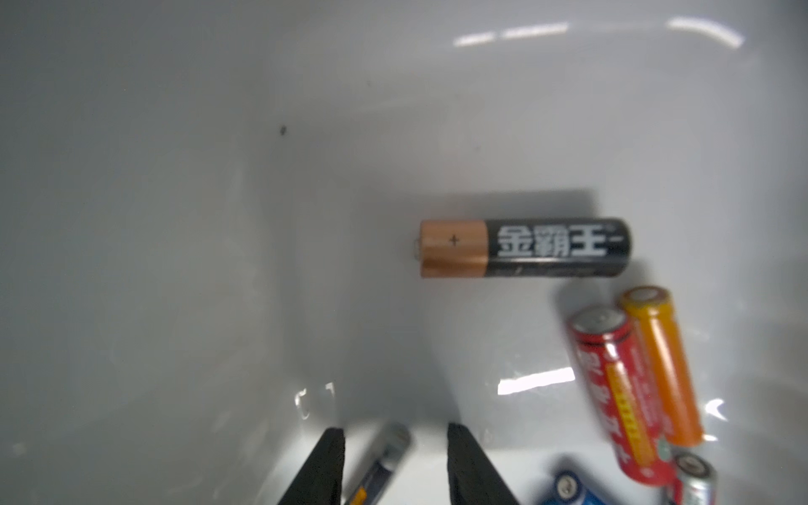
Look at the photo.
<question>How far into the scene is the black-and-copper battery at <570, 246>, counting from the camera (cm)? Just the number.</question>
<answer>6.4</answer>
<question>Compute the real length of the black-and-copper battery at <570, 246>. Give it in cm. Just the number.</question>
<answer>4.7</answer>
